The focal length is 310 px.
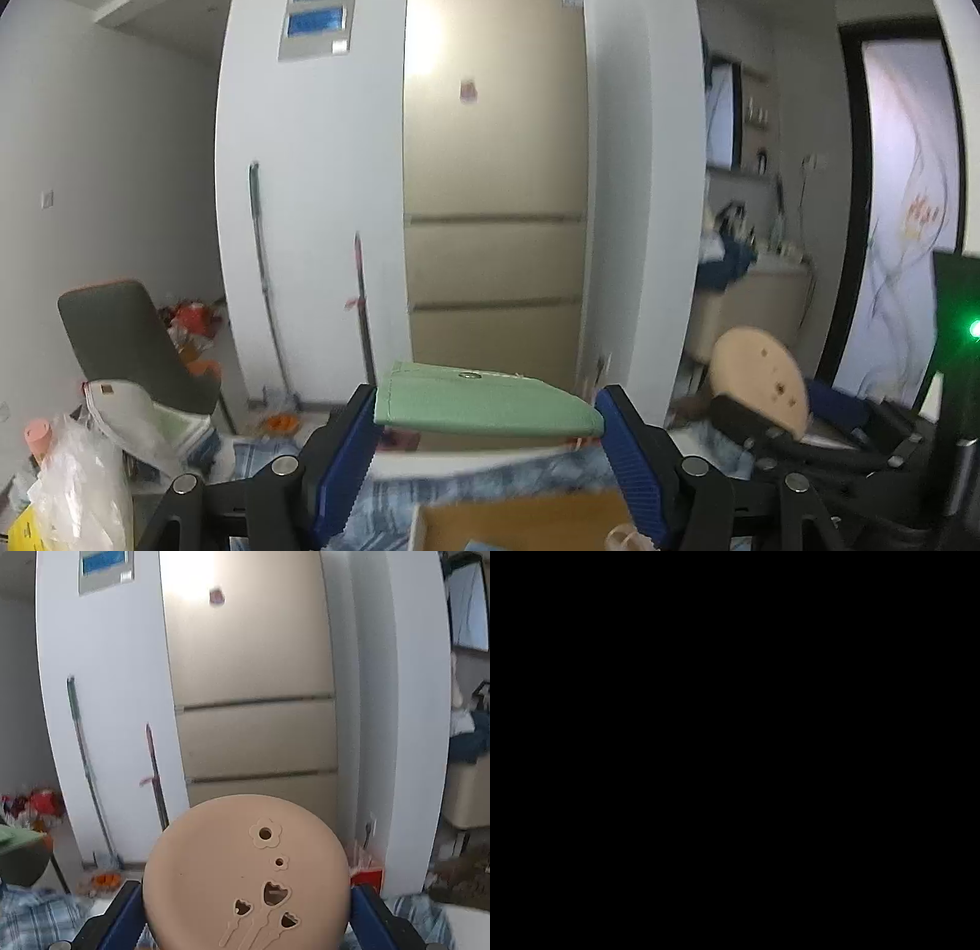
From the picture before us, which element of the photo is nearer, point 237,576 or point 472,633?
point 237,576

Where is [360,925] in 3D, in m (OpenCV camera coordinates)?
(0.041, 0.059, 0.091)

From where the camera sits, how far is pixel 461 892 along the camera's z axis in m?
1.222

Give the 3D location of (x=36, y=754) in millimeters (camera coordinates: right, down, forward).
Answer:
(-2269, -49, 2883)

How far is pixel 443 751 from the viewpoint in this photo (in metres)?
1.060

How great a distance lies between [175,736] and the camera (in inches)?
60.94

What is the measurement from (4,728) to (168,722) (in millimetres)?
2186

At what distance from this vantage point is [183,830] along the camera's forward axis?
116 millimetres

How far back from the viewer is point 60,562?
1.325 m

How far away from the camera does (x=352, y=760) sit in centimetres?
155.2

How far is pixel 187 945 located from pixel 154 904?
0.063ft

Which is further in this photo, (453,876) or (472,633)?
(472,633)

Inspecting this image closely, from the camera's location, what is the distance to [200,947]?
87 mm

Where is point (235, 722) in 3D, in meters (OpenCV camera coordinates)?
(-0.030, -0.091, 1.004)

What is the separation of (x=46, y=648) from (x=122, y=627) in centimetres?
49.0

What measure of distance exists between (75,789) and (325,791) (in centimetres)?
139.8

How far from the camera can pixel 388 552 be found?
0.904 m

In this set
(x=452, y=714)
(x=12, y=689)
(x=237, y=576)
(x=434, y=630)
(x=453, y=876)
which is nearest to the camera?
(x=237, y=576)

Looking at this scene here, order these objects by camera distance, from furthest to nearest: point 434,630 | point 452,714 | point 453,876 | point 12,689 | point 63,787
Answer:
1. point 12,689
2. point 63,787
3. point 453,876
4. point 452,714
5. point 434,630

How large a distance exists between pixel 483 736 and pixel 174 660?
3.853ft

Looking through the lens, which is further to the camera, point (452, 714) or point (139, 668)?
point (139, 668)

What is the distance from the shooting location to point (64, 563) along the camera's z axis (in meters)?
1.330

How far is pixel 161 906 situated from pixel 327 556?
65.43 inches
